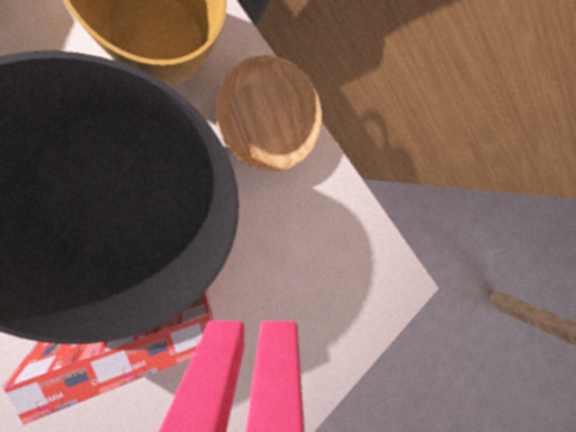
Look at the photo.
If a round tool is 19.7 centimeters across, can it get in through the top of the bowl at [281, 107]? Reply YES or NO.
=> NO
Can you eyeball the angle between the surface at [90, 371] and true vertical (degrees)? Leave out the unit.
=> 90
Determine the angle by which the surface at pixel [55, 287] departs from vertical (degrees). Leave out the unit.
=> 4
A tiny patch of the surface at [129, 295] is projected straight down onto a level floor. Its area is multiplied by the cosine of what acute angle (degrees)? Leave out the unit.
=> 87
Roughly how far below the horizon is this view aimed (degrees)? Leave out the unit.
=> 67
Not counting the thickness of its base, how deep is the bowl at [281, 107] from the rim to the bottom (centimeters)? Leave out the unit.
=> 2.7
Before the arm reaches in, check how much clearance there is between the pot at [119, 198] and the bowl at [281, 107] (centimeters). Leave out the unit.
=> 2.0
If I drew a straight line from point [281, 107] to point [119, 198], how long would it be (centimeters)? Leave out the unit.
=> 18.8
